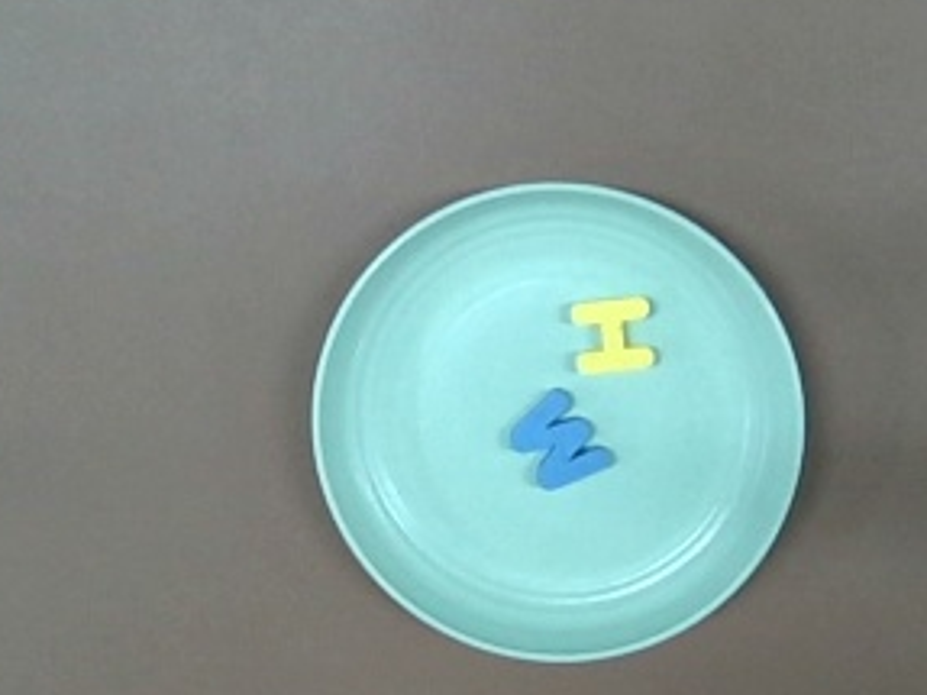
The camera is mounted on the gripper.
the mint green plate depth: 52.3 cm
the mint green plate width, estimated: 19.9 cm
